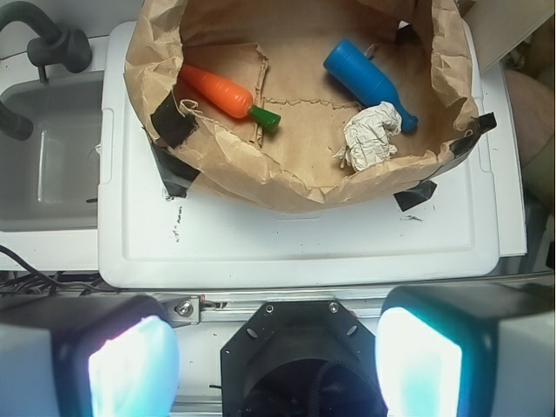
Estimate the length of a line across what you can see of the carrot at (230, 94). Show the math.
Actual size ~ 2.7 cm
Endpoints: (221, 108), (237, 85)
Size in the image = sqrt((237 - 221)**2 + (108 - 85)**2) = 28 px
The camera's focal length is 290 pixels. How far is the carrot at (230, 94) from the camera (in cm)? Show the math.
Depth = focal length * actual size / size in the image = 290 * 2.7 / 28 = 28.0 cm
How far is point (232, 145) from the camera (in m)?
0.171
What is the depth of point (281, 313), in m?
0.267
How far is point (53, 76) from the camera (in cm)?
33.1
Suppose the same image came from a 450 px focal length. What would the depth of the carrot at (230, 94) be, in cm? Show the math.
Depth = focal length * actual size / size in the image = 450 * 2.7 / 28 = 43.4 cm
